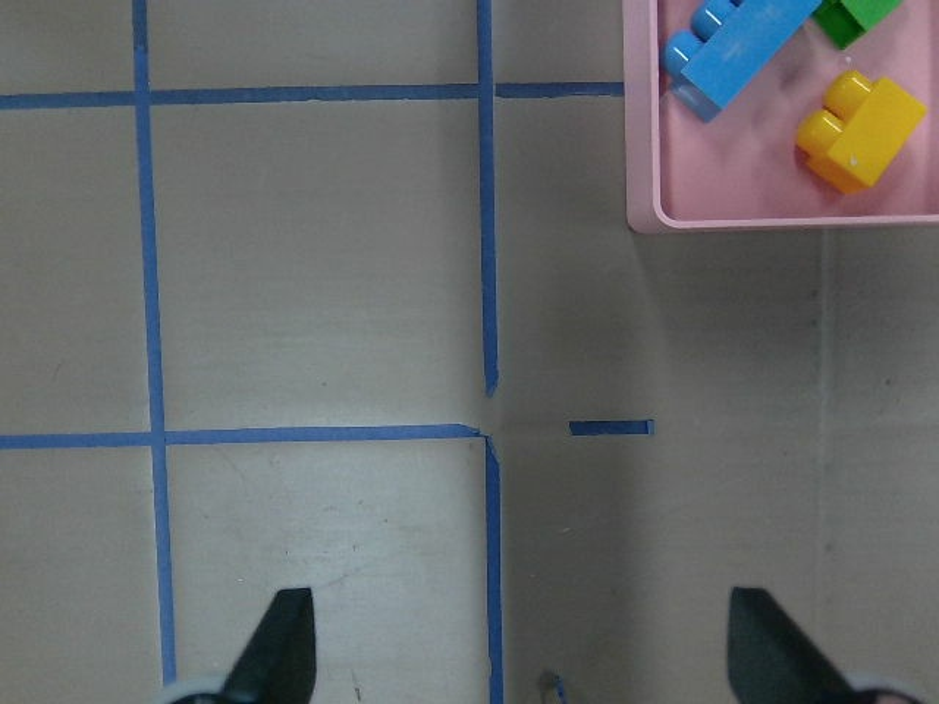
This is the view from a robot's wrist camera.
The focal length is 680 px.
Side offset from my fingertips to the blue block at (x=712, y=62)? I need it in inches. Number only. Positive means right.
5.5
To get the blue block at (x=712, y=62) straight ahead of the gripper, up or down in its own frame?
up
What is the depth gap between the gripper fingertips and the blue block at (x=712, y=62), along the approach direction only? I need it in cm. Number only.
30.7
